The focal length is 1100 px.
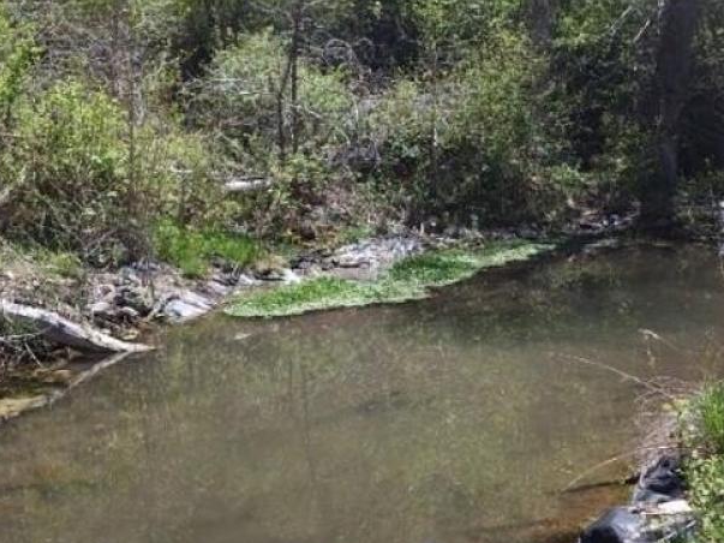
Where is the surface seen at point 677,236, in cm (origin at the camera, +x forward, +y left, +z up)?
(1590, -459, 52)

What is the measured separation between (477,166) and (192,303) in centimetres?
567

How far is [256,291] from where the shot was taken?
12603 mm

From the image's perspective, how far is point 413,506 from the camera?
691 centimetres

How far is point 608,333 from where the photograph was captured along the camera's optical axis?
35.5 ft

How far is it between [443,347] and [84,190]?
437cm

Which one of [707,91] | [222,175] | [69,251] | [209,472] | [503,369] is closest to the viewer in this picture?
[209,472]

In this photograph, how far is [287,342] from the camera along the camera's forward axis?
1088 centimetres

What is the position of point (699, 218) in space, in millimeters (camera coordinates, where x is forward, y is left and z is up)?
(16088, -4969, 788)

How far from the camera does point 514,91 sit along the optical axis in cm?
1593

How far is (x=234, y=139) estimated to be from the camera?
1515cm

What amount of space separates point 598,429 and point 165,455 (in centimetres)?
314

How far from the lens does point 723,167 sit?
17182mm

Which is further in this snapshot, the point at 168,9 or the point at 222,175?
the point at 168,9

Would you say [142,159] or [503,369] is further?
[142,159]

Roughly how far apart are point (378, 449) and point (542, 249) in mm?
7774

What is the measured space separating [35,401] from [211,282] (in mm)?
3816

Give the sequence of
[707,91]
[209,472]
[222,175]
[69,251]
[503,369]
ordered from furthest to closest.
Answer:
1. [707,91]
2. [222,175]
3. [69,251]
4. [503,369]
5. [209,472]

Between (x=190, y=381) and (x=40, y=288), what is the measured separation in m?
2.01

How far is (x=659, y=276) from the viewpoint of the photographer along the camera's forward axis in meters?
13.5

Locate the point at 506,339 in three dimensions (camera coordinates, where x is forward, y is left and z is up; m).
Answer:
(10.81, -1.42, -0.66)

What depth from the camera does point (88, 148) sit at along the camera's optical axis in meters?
12.0

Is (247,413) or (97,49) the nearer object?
(247,413)
